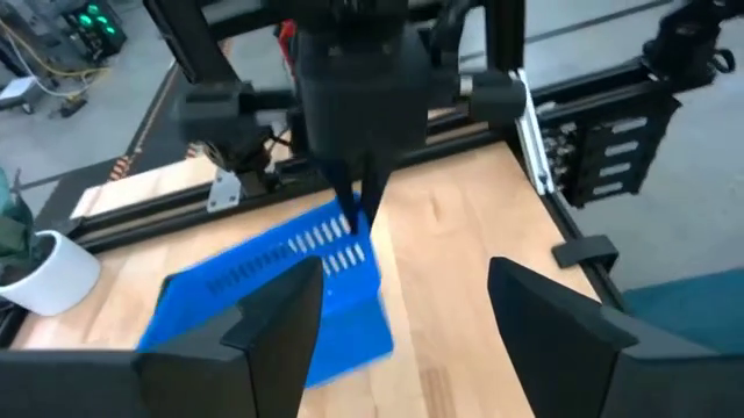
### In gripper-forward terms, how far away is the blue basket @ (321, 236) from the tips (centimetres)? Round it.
15

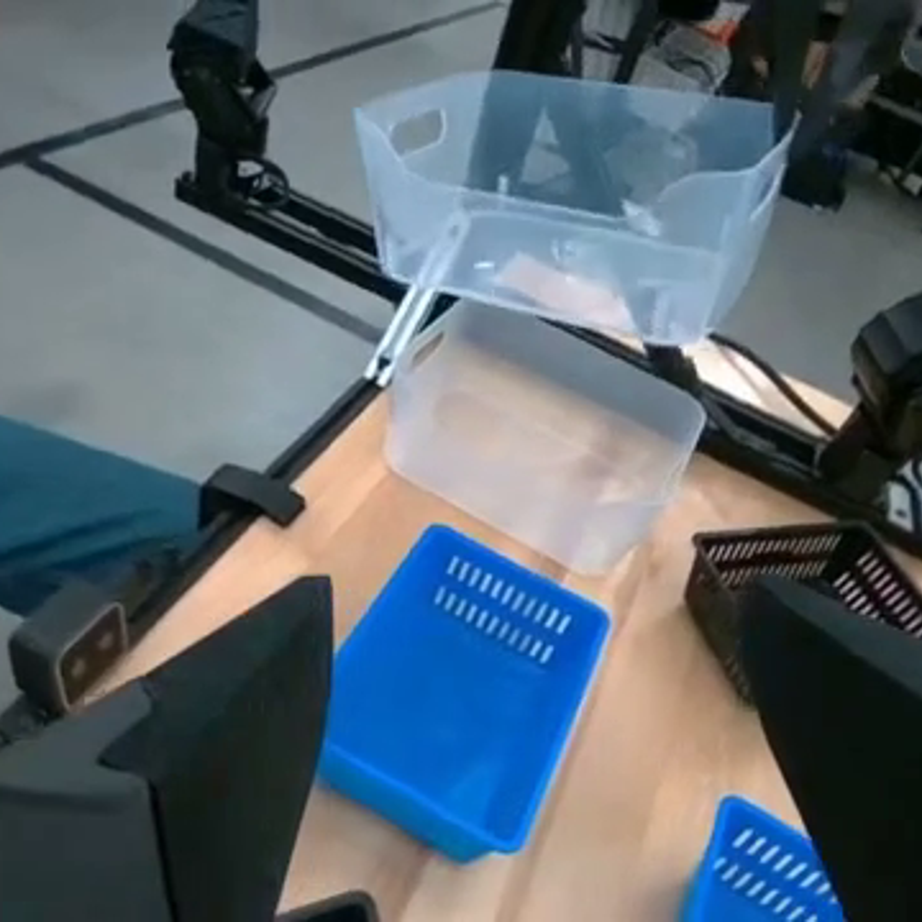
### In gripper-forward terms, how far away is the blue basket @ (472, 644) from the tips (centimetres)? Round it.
31

